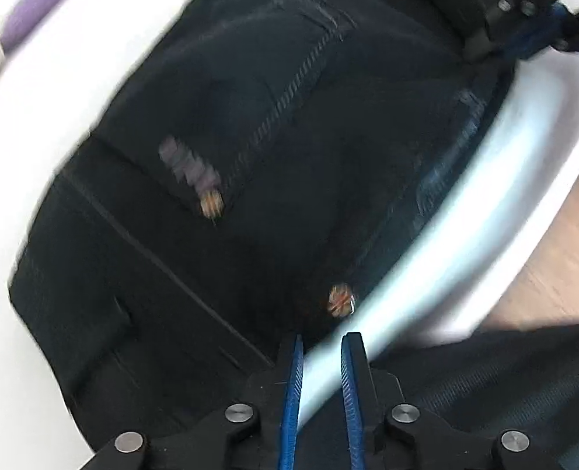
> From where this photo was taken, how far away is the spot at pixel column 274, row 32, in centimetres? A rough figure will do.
16 centimetres
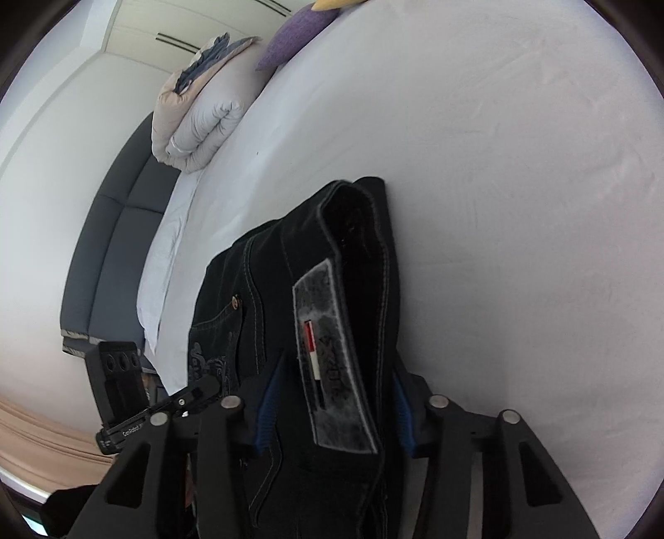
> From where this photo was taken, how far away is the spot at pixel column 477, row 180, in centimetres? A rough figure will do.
10 centimetres
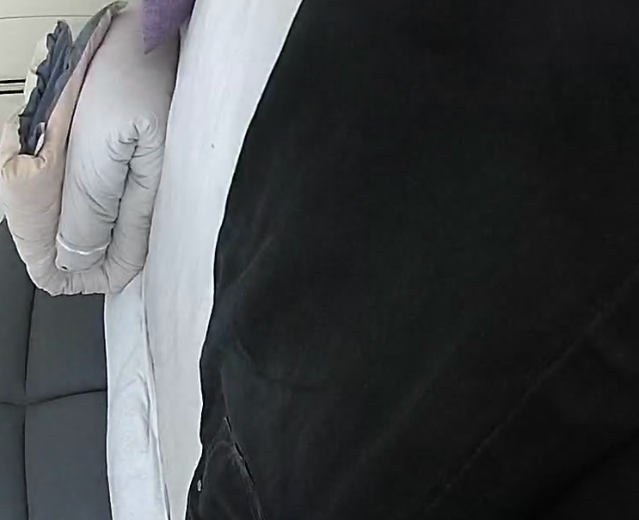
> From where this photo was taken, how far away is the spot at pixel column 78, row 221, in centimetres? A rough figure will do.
90 centimetres
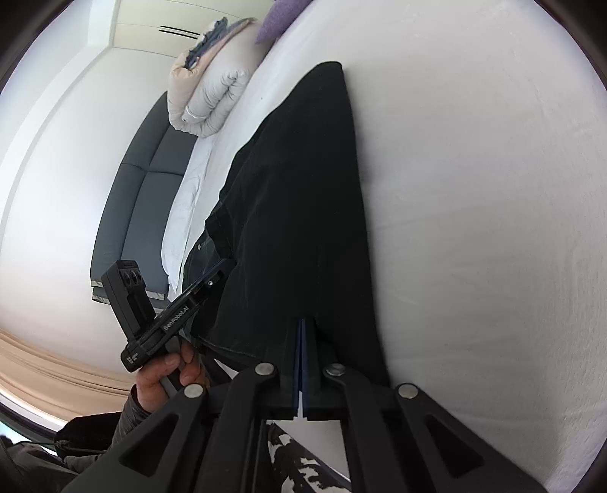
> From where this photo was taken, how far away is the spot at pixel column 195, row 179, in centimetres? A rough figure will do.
111 centimetres
